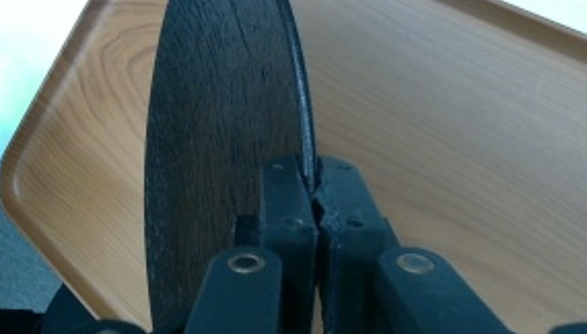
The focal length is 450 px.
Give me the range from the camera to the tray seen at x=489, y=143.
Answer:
21.3 cm
